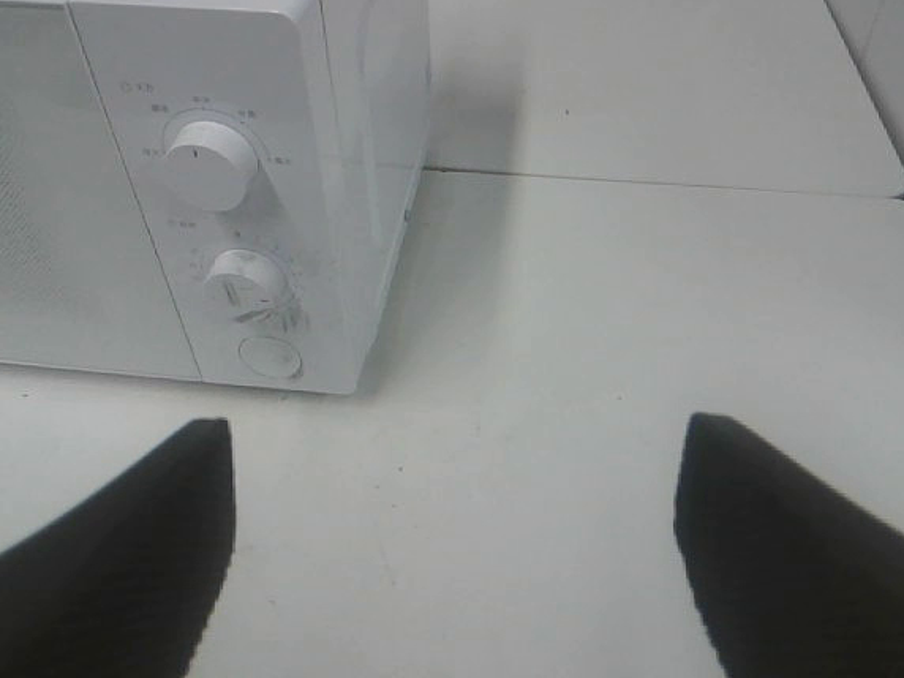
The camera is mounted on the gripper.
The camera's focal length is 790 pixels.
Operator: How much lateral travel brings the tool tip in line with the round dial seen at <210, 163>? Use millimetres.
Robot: left by 97 mm
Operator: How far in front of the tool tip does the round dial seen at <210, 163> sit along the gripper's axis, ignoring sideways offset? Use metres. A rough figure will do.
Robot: 0.22 m
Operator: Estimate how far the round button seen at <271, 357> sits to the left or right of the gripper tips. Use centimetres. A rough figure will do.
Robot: left by 10 cm
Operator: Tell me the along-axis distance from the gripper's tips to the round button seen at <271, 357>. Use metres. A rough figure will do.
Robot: 0.29 m
